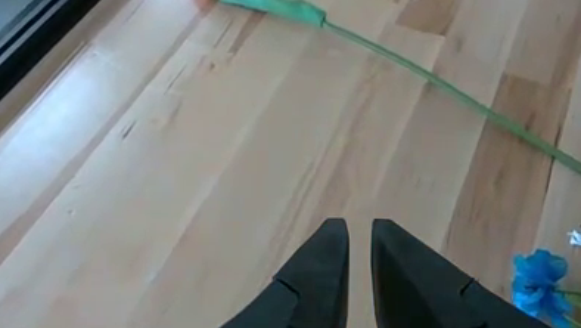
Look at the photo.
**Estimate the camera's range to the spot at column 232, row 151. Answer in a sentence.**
The spot at column 232, row 151 has a depth from the camera of 303 mm.

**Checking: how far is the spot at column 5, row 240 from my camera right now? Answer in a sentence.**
The depth at the spot at column 5, row 240 is 291 mm.

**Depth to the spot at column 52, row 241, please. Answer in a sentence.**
The depth of the spot at column 52, row 241 is 286 mm.

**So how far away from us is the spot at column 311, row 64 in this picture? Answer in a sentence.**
By my estimate, the spot at column 311, row 64 is 334 mm from the camera.

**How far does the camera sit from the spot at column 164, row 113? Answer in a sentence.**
From the viewpoint of this photo, the spot at column 164, row 113 is 327 mm away.

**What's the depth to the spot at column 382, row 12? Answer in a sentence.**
The camera's distance to the spot at column 382, row 12 comes out to 352 mm.

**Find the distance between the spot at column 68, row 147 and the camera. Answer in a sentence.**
Relative to the camera, the spot at column 68, row 147 sits at a depth of 323 mm.

